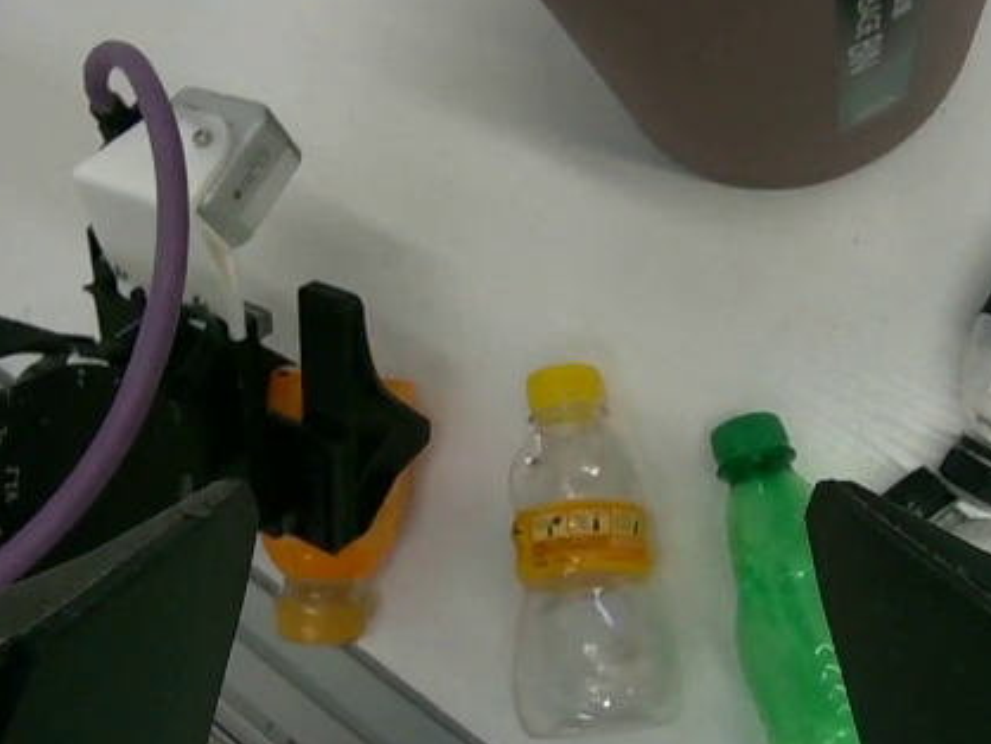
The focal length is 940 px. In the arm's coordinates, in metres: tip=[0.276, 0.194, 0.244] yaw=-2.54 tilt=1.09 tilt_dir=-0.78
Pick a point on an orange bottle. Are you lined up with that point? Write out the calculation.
Orange bottle: pixel (325, 605)
Going straight down, the gripper lands at: (734, 537)
Offset right in the picture ≈ -0.169 m
Offset up in the picture ≈ -0.026 m
Picture right, in the arm's axes = (cos(yaw), sin(yaw)) = (cos(-2.54), sin(-2.54)) = (-0.824, -0.566)
Picture up, in the arm's axes = (-sin(yaw), cos(yaw)) = (0.566, -0.824)
Move = offset right × picture right + offset up × picture up = -0.169 × (-0.824, -0.566) + (-0.026) × (0.566, -0.824) = (0.125, 0.117) m
Target = tip + move = (0.276, 0.194) + (0.125, 0.117) = (0.401, 0.311) m
Length of the move = √(0.125² + 0.117²) = 0.171 m
Lined up (within 0.02 m)? 0.171 ≥ 0.02, so no
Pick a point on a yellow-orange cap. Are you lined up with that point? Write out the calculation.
Yellow-orange cap: pixel (567, 385)
Going straight down, the gripper lands at: (734, 537)
Offset right in the picture ≈ -0.063 m
Offset up in the picture ≈ 0.063 m
Picture right, in the arm's axes = (cos(yaw), sin(yaw)) = (cos(-2.54), sin(-2.54)) = (-0.824, -0.566)
Picture up, in the arm's axes = (-sin(yaw), cos(yaw)) = (0.566, -0.824)
Move = offset right × picture right + offset up × picture up = -0.063 × (-0.824, -0.566) + 0.063 × (0.566, -0.824) = (0.088, -0.016) m
Target = tip + move = (0.276, 0.194) + (0.088, -0.016) = (0.364, 0.178) m
Length of the move = √(0.088² + (-0.016)²) = 0.089 m
Lined up (within 0.02 m)? 0.089 ≥ 0.02, so no
